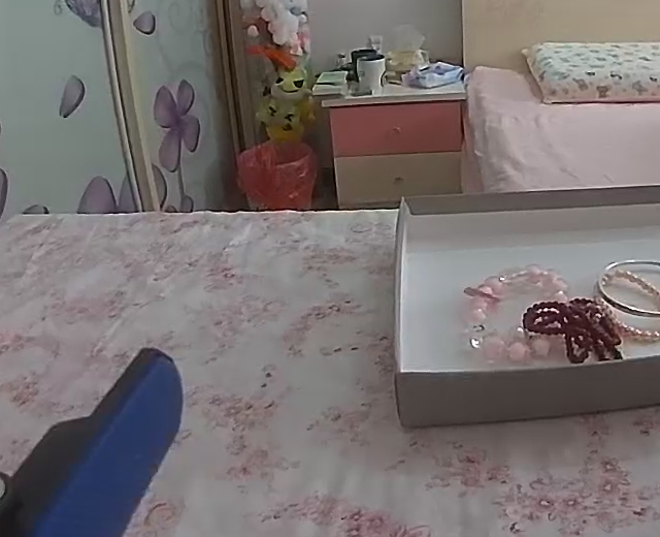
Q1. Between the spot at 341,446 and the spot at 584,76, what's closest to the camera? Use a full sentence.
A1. Out of the spot at 341,446 and the spot at 584,76, closest to the camera is the spot at 341,446.

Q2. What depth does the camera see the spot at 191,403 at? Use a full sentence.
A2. From the viewpoint of this photo, the spot at 191,403 is 0.33 m away.

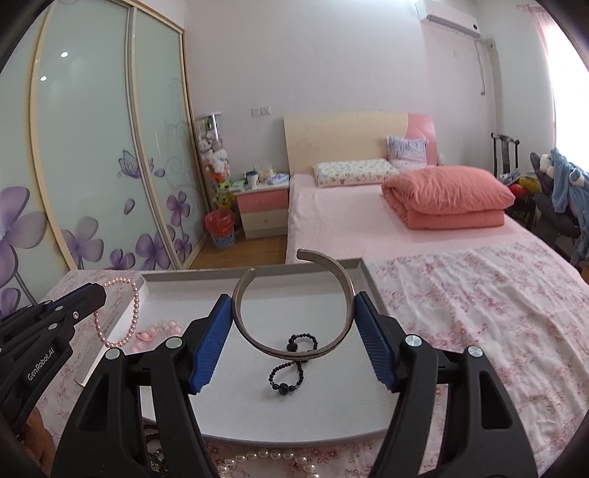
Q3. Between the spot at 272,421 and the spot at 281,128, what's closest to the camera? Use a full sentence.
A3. Out of the spot at 272,421 and the spot at 281,128, closest to the camera is the spot at 272,421.

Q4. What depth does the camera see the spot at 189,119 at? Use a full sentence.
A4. From the viewpoint of this photo, the spot at 189,119 is 1.79 m away.

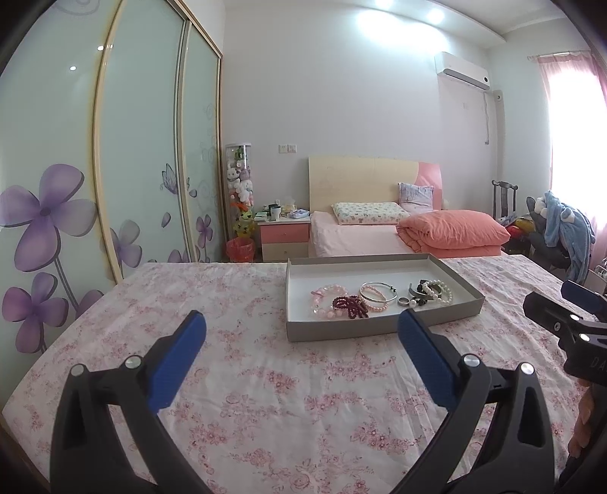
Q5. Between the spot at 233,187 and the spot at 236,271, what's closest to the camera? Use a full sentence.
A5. Out of the spot at 233,187 and the spot at 236,271, closest to the camera is the spot at 236,271.

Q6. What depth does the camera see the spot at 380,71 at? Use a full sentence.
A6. From the viewpoint of this photo, the spot at 380,71 is 1.85 m away.

